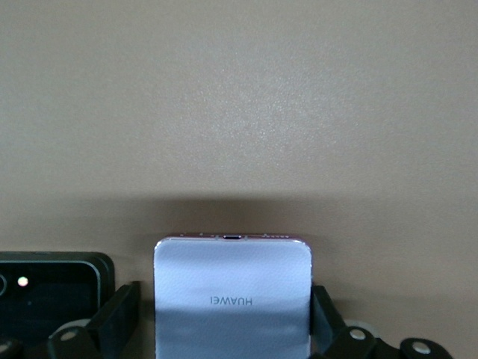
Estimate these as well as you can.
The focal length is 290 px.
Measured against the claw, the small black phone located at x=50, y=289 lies left.
